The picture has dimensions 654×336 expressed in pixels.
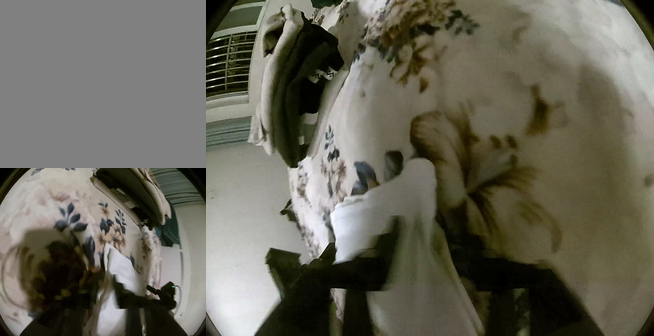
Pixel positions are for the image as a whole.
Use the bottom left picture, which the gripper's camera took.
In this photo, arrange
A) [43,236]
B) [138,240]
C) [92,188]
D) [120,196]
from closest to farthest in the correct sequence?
[43,236], [92,188], [120,196], [138,240]

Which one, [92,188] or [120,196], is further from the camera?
[120,196]

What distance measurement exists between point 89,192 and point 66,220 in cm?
12.5

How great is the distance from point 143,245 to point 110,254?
0.913 feet

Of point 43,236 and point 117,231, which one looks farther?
point 117,231

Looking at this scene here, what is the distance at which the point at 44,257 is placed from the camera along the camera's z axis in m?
0.099

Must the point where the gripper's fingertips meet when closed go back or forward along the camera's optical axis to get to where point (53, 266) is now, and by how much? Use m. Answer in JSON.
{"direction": "back", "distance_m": 0.022}

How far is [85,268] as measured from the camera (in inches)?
5.84

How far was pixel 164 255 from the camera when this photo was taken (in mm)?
858

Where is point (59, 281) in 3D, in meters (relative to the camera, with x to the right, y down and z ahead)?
(-0.074, 0.043, 0.112)

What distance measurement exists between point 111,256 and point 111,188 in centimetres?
22.6

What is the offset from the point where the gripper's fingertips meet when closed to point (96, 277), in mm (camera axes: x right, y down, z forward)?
(-14, 9, 29)

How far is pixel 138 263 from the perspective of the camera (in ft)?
1.045

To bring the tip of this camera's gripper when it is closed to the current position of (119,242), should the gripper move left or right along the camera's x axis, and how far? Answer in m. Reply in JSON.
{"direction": "right", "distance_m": 0.047}

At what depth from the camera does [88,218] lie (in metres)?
0.159

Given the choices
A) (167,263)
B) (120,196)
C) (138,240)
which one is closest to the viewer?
(120,196)

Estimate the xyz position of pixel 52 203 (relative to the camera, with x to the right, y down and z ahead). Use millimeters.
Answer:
(-100, -102, 102)

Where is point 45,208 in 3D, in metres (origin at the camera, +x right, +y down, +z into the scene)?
(-0.107, -0.087, 0.096)

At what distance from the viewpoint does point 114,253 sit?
19.2 cm

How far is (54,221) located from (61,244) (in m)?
0.044

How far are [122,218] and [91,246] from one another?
17.8 centimetres

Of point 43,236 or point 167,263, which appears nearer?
point 43,236

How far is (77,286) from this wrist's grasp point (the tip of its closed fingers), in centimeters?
5.3

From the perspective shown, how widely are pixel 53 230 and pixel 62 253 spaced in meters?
0.044

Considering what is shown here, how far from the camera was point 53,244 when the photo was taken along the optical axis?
110 mm

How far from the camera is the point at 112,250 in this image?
0.627 ft

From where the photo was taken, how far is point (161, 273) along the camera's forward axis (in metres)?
0.803
